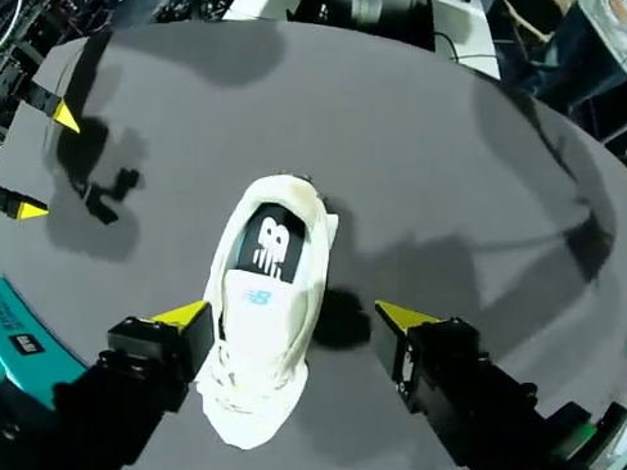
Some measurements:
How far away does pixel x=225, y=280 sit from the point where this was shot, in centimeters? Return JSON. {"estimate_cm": 21.0}
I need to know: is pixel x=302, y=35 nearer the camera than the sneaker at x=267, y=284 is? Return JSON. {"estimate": false}
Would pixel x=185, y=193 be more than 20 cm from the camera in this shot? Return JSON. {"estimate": true}
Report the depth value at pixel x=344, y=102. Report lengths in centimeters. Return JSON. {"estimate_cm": 30.8}
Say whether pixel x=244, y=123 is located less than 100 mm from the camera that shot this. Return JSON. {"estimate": false}
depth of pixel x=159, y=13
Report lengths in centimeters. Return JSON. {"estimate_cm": 114.2}
